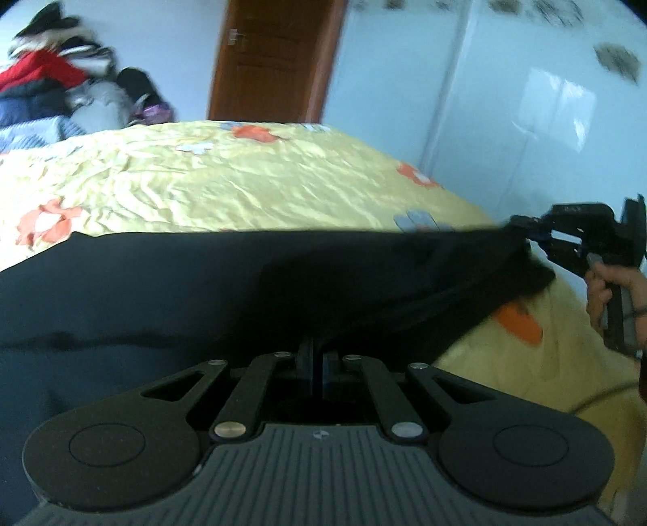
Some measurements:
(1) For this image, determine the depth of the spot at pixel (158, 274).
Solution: 17.7 cm
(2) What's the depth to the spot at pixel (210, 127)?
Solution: 54.1 cm
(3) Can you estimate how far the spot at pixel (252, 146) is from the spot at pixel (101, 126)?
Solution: 149.5 cm
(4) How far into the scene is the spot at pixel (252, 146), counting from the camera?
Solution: 46.8 cm
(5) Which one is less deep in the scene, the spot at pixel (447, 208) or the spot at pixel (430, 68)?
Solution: the spot at pixel (447, 208)
